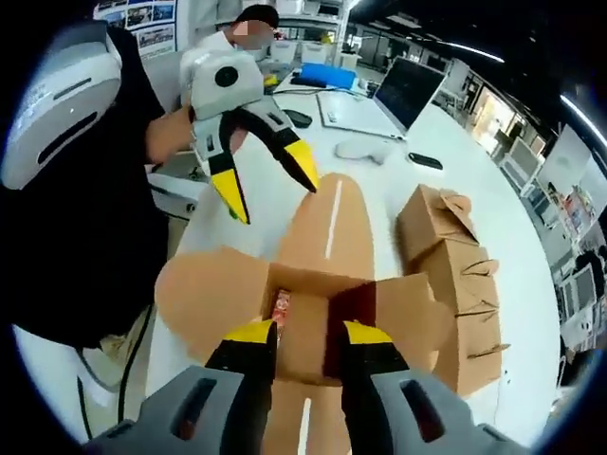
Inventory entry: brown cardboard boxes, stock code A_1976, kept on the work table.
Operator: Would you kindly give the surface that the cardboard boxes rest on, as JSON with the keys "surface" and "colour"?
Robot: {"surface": "table", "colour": "white"}
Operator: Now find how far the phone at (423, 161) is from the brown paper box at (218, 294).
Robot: 53.2 cm
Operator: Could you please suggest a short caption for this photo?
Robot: Grippers working around cardboard boxes
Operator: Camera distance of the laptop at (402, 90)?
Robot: 49.5 cm
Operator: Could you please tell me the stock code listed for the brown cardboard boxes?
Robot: A_1976
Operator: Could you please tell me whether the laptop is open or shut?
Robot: The laptop is open.
